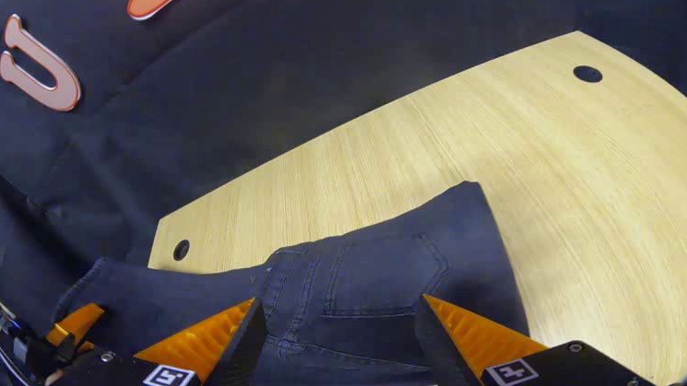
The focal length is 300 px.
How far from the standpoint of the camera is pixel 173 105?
0.479m

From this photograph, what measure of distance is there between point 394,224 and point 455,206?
7.7 centimetres

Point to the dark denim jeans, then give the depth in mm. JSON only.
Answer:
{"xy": [377, 294], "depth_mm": 261}

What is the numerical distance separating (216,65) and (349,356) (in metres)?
0.504

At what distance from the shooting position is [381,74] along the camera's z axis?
47.7 cm

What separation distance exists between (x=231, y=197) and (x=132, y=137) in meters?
0.289

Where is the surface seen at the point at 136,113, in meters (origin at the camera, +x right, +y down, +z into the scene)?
(-0.429, -0.182, 0.480)

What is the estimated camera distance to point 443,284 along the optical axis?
0.787ft

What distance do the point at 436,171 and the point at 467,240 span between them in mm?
152

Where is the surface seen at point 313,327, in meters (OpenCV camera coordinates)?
(-0.028, 0.152, 0.265)

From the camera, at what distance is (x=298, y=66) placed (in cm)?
44.8

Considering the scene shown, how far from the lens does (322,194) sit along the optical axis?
0.465m

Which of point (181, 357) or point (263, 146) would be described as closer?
point (181, 357)

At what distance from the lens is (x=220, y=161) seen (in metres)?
0.631

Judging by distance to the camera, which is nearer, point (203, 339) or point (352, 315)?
point (203, 339)

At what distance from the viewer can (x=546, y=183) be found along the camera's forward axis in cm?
29.4

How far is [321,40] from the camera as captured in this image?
41.0cm

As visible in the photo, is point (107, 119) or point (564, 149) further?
point (107, 119)
